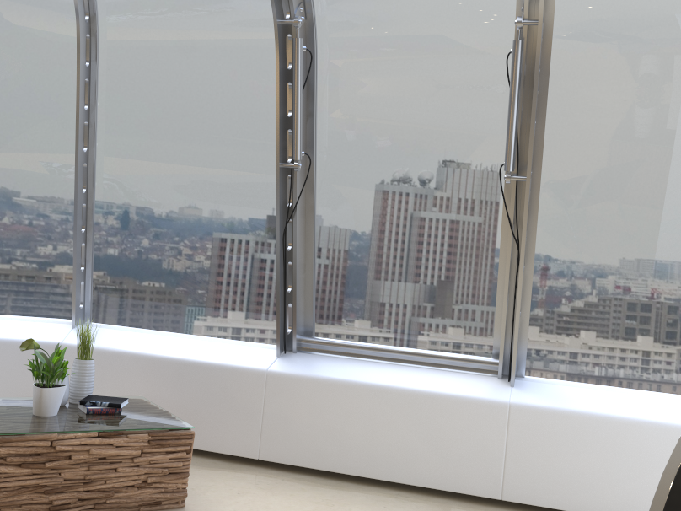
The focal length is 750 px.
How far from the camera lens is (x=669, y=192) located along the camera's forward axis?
4415mm

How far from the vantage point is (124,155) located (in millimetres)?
5371

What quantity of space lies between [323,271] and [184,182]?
1.17 metres

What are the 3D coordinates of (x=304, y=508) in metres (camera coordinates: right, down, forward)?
(-0.20, 1.38, 4.10)

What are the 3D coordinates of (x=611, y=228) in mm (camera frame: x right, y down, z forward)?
(1654, -167, 4554)

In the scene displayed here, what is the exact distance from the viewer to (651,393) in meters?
4.69

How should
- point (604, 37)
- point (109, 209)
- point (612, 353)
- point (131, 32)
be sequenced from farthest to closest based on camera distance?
point (109, 209)
point (131, 32)
point (612, 353)
point (604, 37)

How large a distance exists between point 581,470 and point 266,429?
76.1 inches

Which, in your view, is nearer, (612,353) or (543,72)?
(543,72)

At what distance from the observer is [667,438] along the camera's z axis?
4.20m

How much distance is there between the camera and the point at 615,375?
4.76 m

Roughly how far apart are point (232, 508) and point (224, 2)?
3.10m

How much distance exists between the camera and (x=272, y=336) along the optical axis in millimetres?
5376

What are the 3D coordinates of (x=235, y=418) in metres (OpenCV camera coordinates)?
(-0.68, 1.06, 4.88)

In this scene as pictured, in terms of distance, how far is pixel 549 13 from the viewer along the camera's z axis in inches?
168

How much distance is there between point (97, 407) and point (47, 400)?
0.28 metres

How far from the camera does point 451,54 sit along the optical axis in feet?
15.0

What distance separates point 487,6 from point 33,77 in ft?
10.3

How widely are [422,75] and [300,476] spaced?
2629mm

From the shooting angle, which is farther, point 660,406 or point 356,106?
point 356,106

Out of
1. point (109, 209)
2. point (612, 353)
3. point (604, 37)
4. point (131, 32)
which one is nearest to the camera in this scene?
point (604, 37)

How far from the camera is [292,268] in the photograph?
514 centimetres

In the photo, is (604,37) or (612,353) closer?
(604,37)
